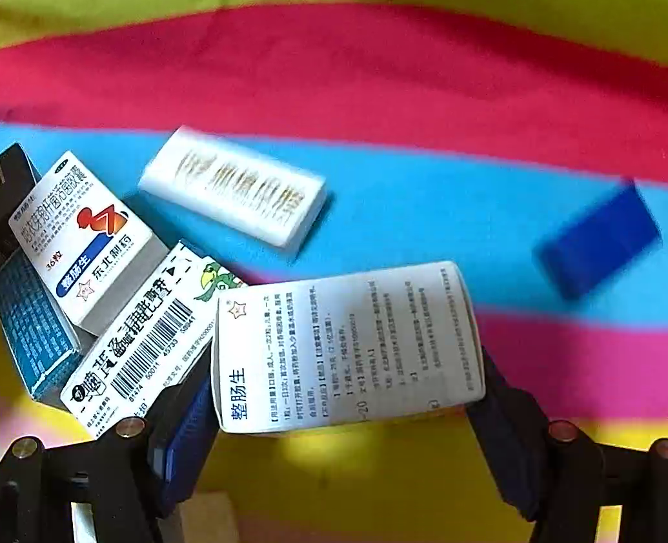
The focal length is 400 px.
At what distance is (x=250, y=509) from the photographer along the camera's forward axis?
0.379 ft

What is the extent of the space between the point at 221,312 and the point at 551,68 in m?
0.180

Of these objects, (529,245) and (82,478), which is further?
(529,245)

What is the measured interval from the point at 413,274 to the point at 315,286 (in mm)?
25

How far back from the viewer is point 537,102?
6.23 inches

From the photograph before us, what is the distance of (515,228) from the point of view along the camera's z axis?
149 mm

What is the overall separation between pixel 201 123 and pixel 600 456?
0.204m

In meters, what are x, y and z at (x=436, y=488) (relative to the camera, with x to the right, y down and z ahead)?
(0.033, 0.073, 0.115)

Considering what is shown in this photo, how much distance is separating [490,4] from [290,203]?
0.127 m

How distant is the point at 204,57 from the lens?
17.7 centimetres

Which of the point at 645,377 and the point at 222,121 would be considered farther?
the point at 222,121

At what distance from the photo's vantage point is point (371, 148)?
16.8 centimetres

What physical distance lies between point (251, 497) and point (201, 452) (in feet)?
0.138

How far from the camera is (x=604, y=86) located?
149 millimetres

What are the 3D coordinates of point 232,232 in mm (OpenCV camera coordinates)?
(-41, -16, 157)

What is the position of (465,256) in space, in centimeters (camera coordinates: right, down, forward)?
(5.0, -0.5, 14.6)

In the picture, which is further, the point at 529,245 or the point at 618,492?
the point at 529,245

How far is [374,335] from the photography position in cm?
9.6

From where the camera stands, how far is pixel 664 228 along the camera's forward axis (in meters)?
0.137

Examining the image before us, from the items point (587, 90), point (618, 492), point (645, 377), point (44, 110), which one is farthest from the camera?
point (44, 110)

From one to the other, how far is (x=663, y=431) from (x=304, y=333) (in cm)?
15.1

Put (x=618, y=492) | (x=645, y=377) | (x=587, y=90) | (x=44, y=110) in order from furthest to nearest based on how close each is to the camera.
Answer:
(x=44, y=110) → (x=587, y=90) → (x=645, y=377) → (x=618, y=492)

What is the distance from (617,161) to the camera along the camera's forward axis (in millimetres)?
150
